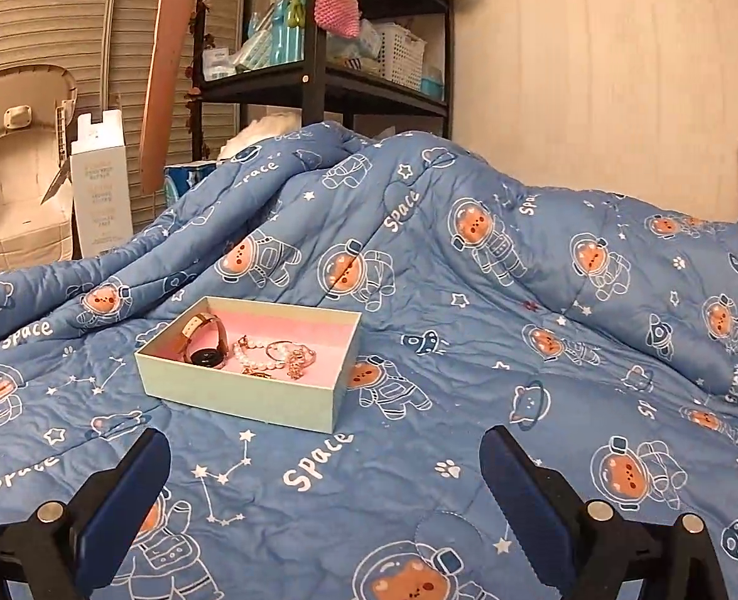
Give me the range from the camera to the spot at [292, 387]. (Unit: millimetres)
303
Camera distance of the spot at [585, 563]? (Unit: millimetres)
51
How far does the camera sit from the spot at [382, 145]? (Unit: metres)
0.562
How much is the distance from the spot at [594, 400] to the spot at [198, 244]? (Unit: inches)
20.7
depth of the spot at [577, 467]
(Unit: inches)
11.3
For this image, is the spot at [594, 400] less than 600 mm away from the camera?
Yep.
